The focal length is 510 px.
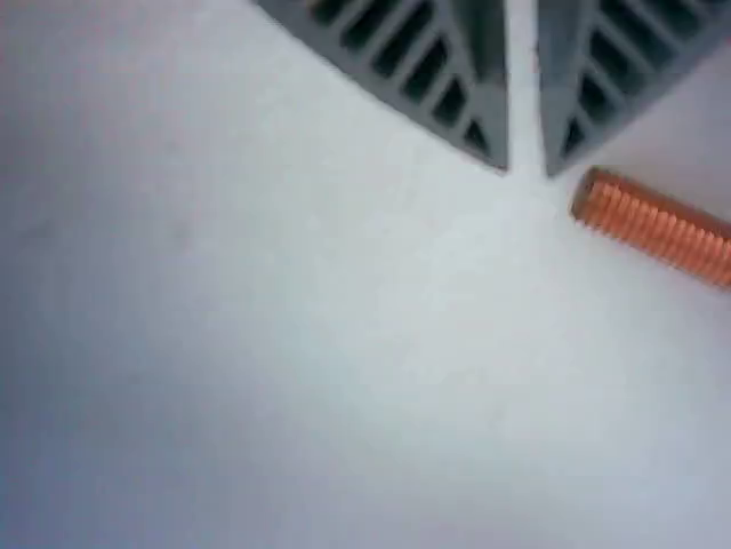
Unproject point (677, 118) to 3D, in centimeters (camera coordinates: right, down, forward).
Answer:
(12.8, -6.4, 21.2)

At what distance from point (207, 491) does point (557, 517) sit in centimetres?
10.9

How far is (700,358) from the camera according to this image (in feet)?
0.588

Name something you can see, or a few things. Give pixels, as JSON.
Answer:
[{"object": "copper threaded bolt", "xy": [655, 225]}]

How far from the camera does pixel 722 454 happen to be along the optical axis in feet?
0.537

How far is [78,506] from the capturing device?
16.3 cm

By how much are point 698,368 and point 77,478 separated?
210 millimetres

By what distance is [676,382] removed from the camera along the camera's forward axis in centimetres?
17.6

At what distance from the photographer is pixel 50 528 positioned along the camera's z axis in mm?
160

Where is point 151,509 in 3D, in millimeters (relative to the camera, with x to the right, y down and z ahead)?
(-67, 73, 162)

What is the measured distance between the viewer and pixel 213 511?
16.1cm

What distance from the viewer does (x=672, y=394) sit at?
0.174 metres

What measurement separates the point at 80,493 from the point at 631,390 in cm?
18.3

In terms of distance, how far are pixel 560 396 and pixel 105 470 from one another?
0.498 feet

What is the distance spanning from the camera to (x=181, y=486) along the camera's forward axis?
0.165m
